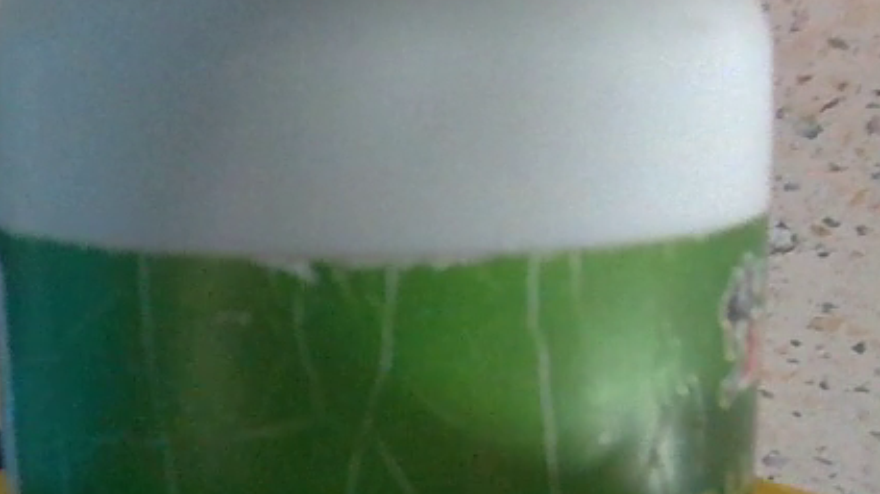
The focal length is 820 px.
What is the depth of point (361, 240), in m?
0.041
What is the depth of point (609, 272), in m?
0.044
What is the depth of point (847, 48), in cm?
10.1
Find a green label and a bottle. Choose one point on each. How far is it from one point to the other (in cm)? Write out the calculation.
Green label: pixel (297, 470), depth ~ 4.3 cm
Bottle: pixel (380, 130), depth ~ 4.1 cm
Offset across the image ~ 1.8 cm
Depth offset = 4.3 - 4.1 = 0.2 cm
Distance = sqrt(offset across the image**2 + depth offset**2) = sqrt(1.8**2 + 0.2**2) = 1.8 cm
